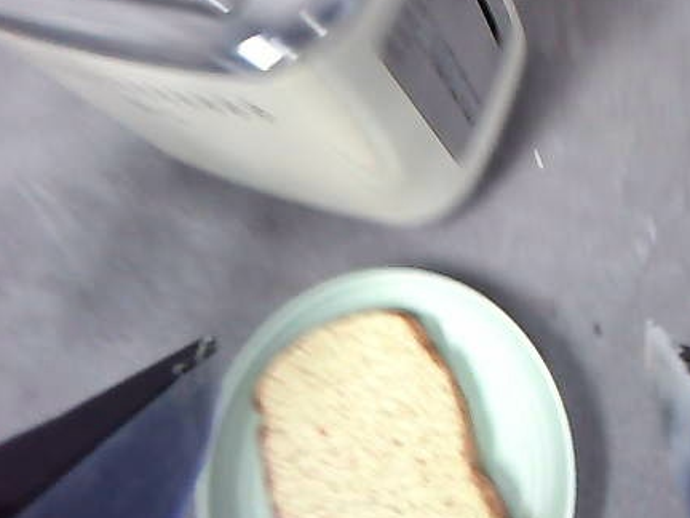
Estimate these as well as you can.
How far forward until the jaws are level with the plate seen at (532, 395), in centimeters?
18.5 cm
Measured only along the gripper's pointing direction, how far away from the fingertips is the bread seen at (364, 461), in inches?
7.0 in
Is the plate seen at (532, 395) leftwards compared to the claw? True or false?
false
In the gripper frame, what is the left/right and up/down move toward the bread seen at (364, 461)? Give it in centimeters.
3.7 cm left / 17.4 cm down
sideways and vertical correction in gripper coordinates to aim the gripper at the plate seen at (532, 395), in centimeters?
4.7 cm right / 13.9 cm down
